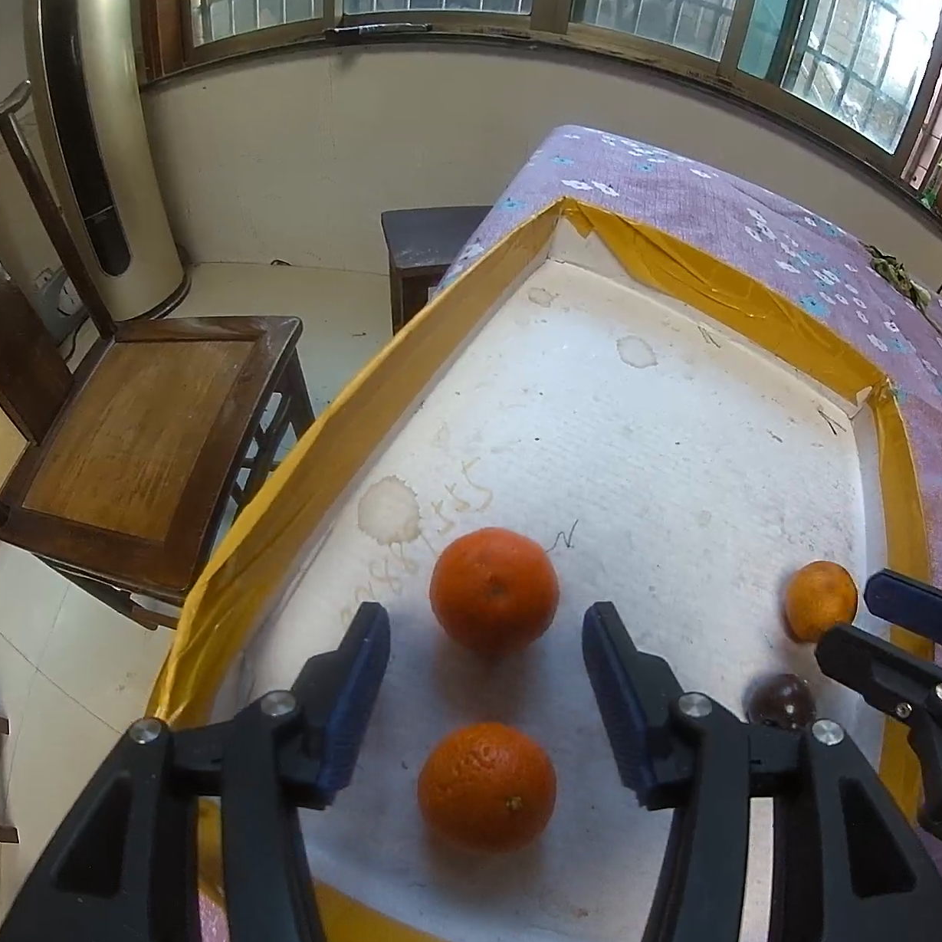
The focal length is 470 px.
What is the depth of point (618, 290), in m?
0.24
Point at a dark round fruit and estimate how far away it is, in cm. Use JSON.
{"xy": [782, 700], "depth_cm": 11.7}
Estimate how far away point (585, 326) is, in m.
0.22
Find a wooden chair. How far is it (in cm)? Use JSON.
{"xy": [131, 438], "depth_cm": 48.9}
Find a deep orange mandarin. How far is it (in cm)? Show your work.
Position in the image: (494, 590)
Opposite edges: (437, 619), (551, 562)
Span in pixels = sqrt((551 - 437)^2 + (619 - 562)^2) = 127 px
Physical span ≈ 3.4 cm
Depth = focal length * physical span / span in pixels = 470 * 3.4 / 127 = 12.6 cm
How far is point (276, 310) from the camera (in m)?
1.36
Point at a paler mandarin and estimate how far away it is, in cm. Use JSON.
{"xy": [821, 602], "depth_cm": 13.3}
